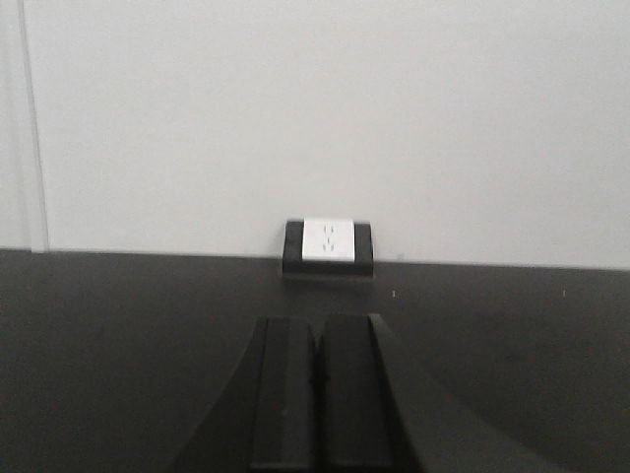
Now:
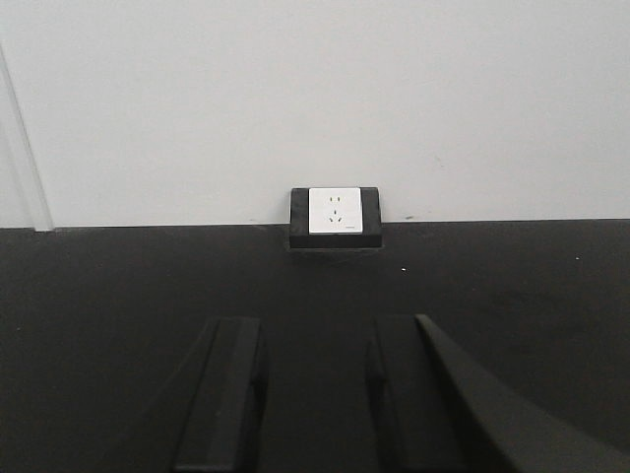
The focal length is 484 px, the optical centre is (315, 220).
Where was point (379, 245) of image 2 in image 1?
[370, 276]
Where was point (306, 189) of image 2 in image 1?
[301, 221]
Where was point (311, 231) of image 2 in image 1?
[304, 256]
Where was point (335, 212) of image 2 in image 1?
[328, 241]
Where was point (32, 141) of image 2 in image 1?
[45, 161]
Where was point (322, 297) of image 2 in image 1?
[312, 310]
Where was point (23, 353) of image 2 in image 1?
[4, 337]
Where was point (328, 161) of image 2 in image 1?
[324, 195]
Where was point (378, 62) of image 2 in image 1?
[374, 105]
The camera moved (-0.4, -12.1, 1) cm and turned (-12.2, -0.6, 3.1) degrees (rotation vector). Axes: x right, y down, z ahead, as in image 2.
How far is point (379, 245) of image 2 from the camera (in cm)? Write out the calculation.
Same point in image 1: (370, 276)
Lens distortion: small
With the camera's turn undone = (370, 276) rotated by (12.2, 0.6, -3.1) degrees = (375, 169)
Parallax in y = 169 - 245 = -76 px
Pixels from centre = 169 - 220 = -51 px
Depth = (focal length * move down - pixels from centre * move ahead) / parallax = (484 * (-12.1) - (-51) * 1) / (-76) = (-5856.4 - (-51)) / (-76) = -5805.4 / (-76) = 76.4 cm
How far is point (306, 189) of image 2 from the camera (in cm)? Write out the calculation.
Same point in image 1: (301, 221)
Lens distortion: small
With the camera's turn undone = (301, 221) rotated by (12.2, 0.6, -3.1) degrees = (303, 117)
Parallax in y = 117 - 189 = -72 px
Pixels from centre = 117 - 220 = -103 px
Depth = (focal length * move down - pixels from centre * move ahead) / parallax = (484 * (-12.1) - (-103) * 1) / (-72) = (-5856.4 - (-103)) / (-72) = -5753.4 / (-72) = 79.9 cm
